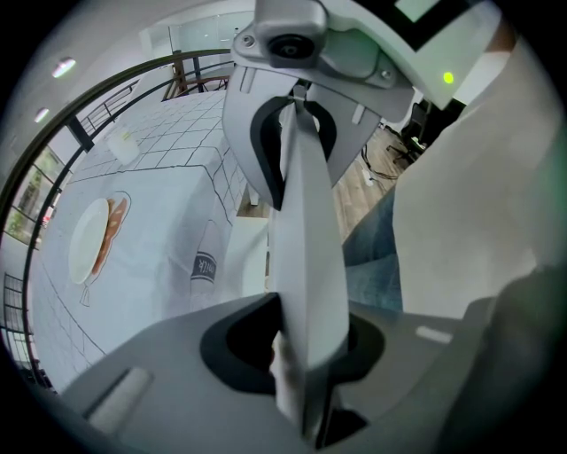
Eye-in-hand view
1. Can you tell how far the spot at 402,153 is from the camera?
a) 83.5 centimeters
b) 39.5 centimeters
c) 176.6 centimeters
c) 176.6 centimeters
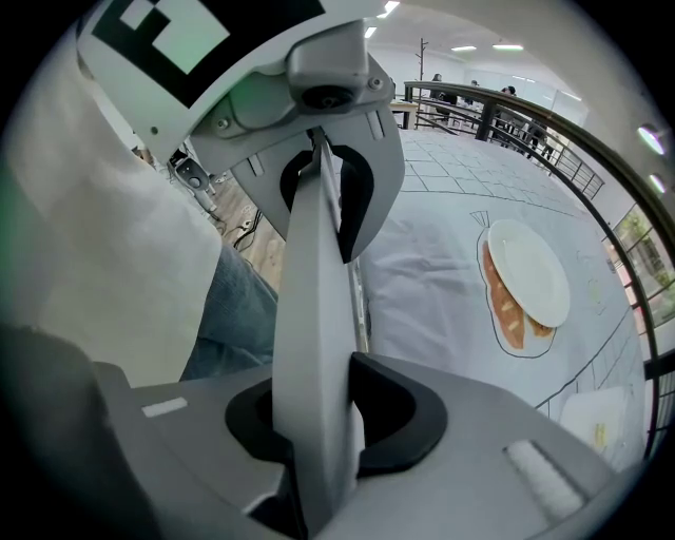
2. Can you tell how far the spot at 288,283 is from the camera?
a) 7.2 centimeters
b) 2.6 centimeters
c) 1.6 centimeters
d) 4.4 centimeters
a) 7.2 centimeters
